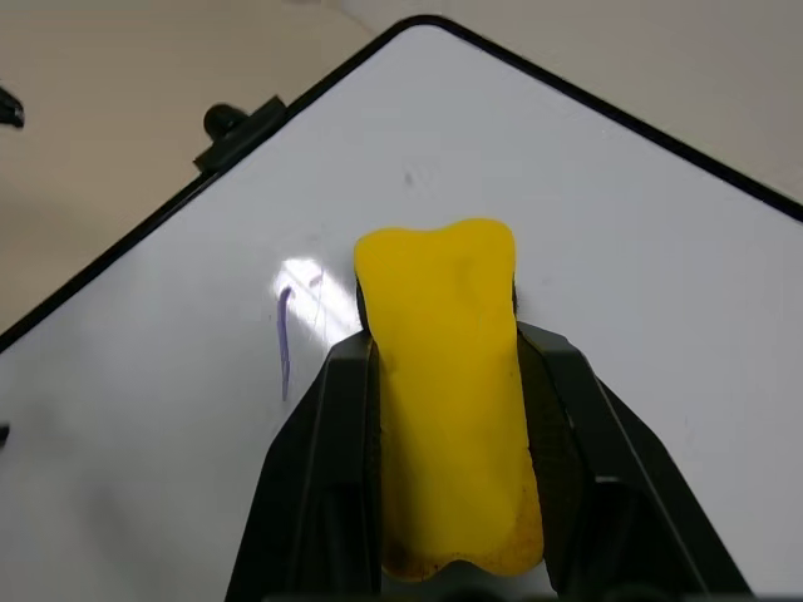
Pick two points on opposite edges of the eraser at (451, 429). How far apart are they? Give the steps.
Physical size: about 6.4 cm
Opposite edges: (432, 229), (465, 561)
Apparent size = sqrt((465 - 432)^2 + (561 - 229)^2) = 334 px
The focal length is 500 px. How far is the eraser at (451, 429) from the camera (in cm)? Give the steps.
Distance from the camera = focal length * physical size / apparent size = 500 * 6.4 / 334 = 9.6 cm
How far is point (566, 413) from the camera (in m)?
0.07
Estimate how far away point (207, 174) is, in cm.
14.4
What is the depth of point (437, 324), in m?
0.10
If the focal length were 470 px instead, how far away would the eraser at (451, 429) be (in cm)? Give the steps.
Distance from the camera = focal length * physical size / apparent size = 470 * 6.4 / 334 = 9.0 cm
